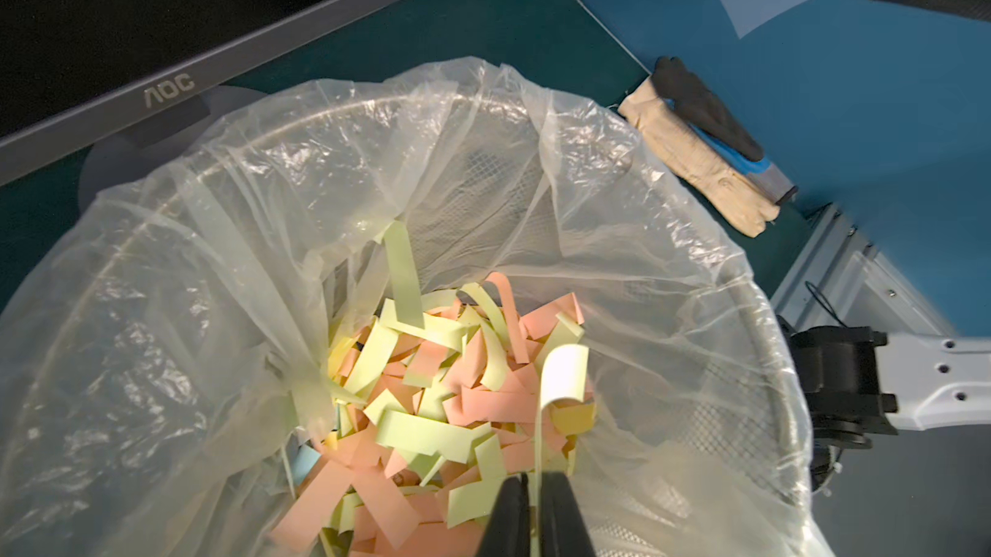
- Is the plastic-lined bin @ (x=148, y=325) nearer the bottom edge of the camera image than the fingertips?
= no
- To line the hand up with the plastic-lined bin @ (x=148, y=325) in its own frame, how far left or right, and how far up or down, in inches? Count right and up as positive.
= (-4.1, 0.8)
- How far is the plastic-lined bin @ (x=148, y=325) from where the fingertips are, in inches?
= 4.3
